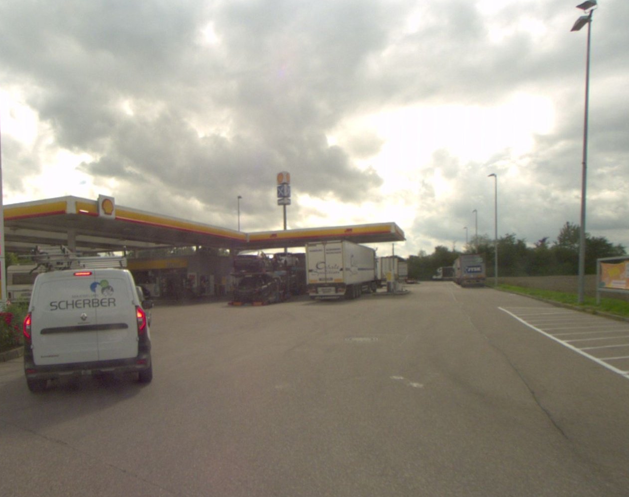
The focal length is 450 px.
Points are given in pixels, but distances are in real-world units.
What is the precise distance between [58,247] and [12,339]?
35.2 metres

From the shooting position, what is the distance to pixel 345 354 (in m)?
9.72

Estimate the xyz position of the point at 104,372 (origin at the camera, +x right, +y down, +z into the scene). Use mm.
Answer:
(-2887, 1694, 5681)

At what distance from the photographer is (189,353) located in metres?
10.2

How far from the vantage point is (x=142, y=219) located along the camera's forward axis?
83.1 ft

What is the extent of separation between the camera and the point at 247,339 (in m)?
12.4

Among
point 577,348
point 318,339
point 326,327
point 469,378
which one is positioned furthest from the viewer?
point 326,327

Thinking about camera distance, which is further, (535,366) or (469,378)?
(535,366)

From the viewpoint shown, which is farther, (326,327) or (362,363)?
(326,327)

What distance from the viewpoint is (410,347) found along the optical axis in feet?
34.9

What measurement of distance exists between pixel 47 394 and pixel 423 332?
399 inches

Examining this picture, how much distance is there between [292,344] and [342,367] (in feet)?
10.1

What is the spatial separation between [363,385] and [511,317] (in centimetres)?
1277

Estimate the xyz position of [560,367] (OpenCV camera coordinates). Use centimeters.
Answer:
(410, 210, 865)

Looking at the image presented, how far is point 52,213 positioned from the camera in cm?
2034

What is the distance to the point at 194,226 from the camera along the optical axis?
103 ft

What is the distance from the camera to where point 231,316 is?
19383mm

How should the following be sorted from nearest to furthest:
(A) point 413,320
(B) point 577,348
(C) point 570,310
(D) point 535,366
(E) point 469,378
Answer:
(E) point 469,378, (D) point 535,366, (B) point 577,348, (A) point 413,320, (C) point 570,310

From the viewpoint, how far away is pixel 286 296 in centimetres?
3418

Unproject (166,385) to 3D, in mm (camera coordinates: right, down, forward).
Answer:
(-2404, 2210, 6859)

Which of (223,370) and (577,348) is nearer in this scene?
(223,370)

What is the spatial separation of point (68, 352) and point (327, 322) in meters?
11.5

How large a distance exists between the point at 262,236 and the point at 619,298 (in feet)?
83.1
